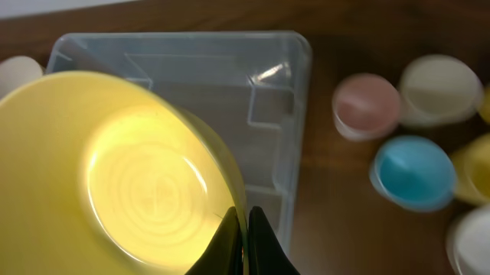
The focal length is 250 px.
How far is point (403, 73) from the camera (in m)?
0.37
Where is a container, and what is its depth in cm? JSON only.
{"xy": [439, 87], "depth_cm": 29.3}
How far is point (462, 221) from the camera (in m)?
0.32
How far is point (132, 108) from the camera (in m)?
0.13
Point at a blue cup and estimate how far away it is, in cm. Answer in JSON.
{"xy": [412, 173], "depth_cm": 32.0}
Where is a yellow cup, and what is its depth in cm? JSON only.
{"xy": [470, 159], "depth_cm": 27.5}
